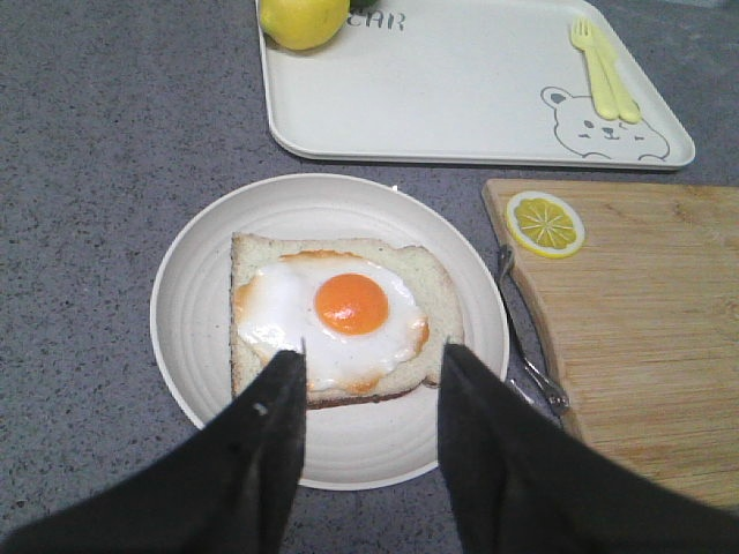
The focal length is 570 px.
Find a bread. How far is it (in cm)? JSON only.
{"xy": [424, 276], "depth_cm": 35.0}
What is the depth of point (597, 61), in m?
0.589
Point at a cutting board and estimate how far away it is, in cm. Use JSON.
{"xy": [635, 314], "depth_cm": 37.6}
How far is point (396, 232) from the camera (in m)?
0.380
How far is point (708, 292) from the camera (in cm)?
40.7
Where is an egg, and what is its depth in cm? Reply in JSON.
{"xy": [340, 305], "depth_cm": 31.6}
